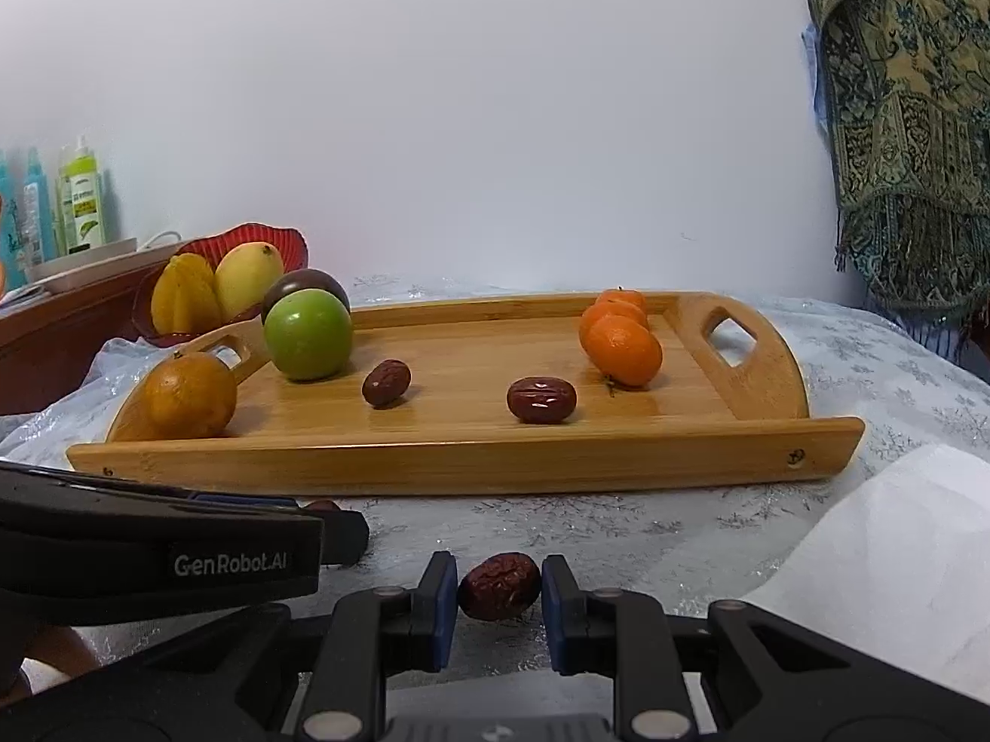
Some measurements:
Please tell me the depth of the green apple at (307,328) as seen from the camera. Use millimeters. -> Around 327 mm.
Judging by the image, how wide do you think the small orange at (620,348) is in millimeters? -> Around 42 mm.
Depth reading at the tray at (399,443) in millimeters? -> Around 218 mm.
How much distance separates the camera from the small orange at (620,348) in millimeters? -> Around 280 mm.
